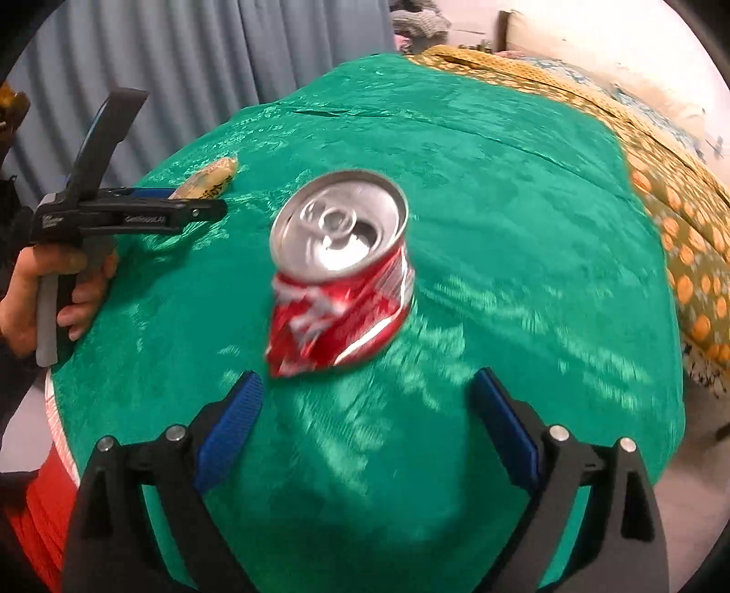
Question: Work out how much farther the surface at 534,140 lies from the camera than the surface at 399,437 does.
Answer: 172 millimeters.

Question: For this image, determine the depth of the surface at 525,426.
Answer: 71 millimeters.

Question: In this picture, how far from the camera is the surface at 153,162?
Answer: 846 millimeters.

Question: Depth estimate for the surface at 498,213, please.
Answer: 181 millimeters.

Question: distance camera the surface at 219,286
Answer: 154 millimeters.

Question: Work out how far the surface at 261,512 is from the camera's viewpoint.
Answer: 83 millimeters.

Question: Report the point-to-point distance between the surface at 399,437 and the surface at 219,286.
Answer: 131 millimeters.

